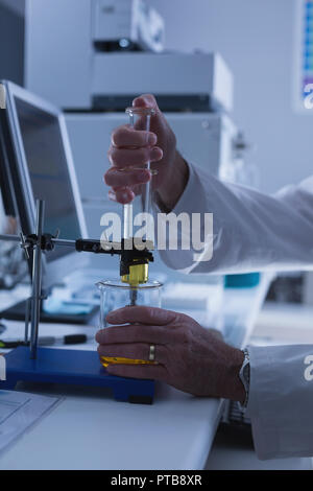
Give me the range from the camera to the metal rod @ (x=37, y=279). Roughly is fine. It's 1.1 m away.
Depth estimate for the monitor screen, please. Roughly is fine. Its depth is about 1.3 m.
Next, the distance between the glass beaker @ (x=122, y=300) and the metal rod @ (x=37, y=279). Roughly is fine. Roughly 0.1 m in a straight line.
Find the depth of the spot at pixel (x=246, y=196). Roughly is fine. Maybe 1.4 m.
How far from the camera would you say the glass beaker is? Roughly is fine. About 1.0 m.
